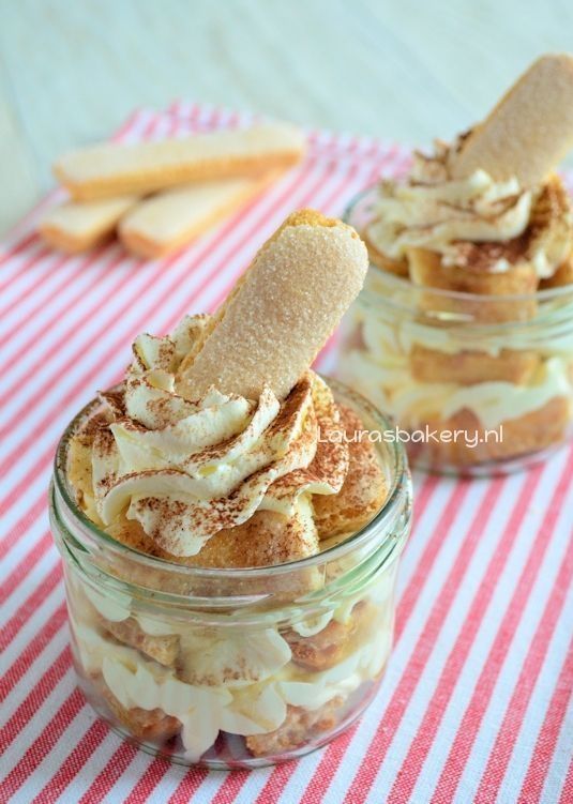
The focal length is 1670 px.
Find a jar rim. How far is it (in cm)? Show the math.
Location: (246, 573)
Opposite edges: (73, 515), (407, 492)
Span in pixels = sqrt((407 - 73)^2 + (515 - 492)^2) = 335 px
Actual span: about 8.2 cm
Distance from the camera = focal length * actual span / span in pixels = 1670 * 8.2 / 335 = 40.9 cm
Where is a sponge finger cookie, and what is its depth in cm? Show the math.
Location: (178, 160)
Opposite edges: (58, 177), (304, 142)
Span in pixels = sqrt((304 - 58)^2 + (177 - 142)^2) = 248 px
Actual span: about 10.3 cm
Distance from the camera = focal length * actual span / span in pixels = 1670 * 10.3 / 248 = 69.4 cm
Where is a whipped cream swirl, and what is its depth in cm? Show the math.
Location: (208, 449)
Opposite edges: (94, 446), (347, 453)
Span in pixels = sqrt((347 - 94)^2 + (453 - 446)^2) = 253 px
Actual span: about 6.1 cm
Distance from the camera = focal length * actual span / span in pixels = 1670 * 6.1 / 253 = 40.3 cm
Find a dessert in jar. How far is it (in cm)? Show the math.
Location: (235, 522)
Opposite edges: (200, 762), (295, 214)
Span in pixels = sqrt((295 - 200)^2 + (762 - 214)^2) = 556 px
Actual span: about 13.6 cm
Distance from the camera = focal length * actual span / span in pixels = 1670 * 13.6 / 556 = 40.8 cm
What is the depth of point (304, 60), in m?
0.876
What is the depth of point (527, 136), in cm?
52.1
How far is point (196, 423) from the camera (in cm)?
40.1
